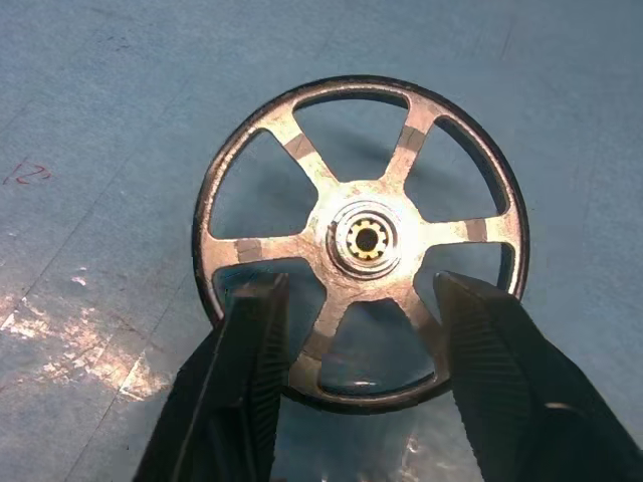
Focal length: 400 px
1. What depth would a depth sensor at the camera report for the spoked rotor @ (361, 242)? Reply in plain English.
Close to 9.7 centimetres.
